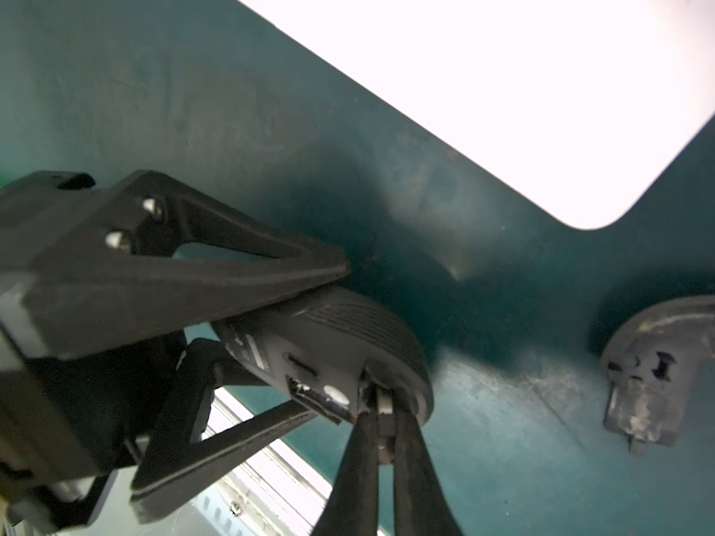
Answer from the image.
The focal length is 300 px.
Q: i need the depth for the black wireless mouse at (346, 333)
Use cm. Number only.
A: 9.1
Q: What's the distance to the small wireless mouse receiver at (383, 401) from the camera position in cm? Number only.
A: 9.2
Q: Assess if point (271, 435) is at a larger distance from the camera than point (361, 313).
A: Yes
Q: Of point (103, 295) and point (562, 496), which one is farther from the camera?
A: point (562, 496)
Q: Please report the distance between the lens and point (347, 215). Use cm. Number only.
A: 12.8
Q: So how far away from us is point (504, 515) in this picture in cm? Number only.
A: 12.7
